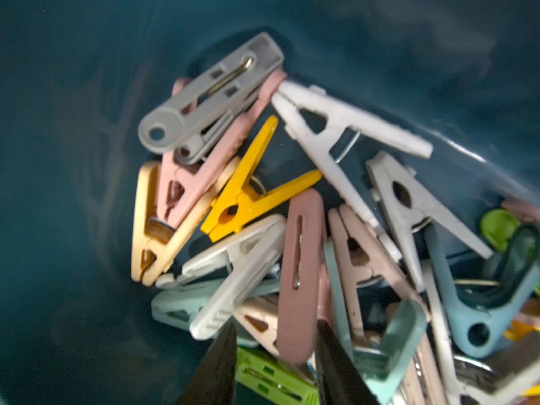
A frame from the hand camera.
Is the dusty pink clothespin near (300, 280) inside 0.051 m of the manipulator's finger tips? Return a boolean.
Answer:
true
